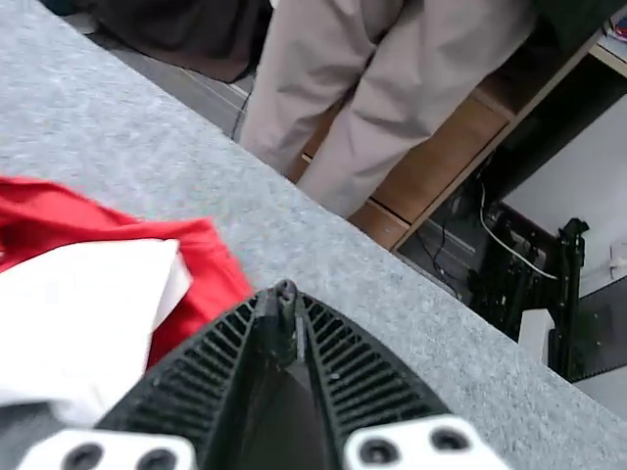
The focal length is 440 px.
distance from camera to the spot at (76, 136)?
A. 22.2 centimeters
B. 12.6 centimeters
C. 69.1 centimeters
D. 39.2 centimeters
D
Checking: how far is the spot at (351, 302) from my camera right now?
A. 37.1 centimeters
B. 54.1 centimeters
A
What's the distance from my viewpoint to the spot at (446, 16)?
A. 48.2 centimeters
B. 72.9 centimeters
A
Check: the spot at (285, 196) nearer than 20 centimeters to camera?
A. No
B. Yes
A
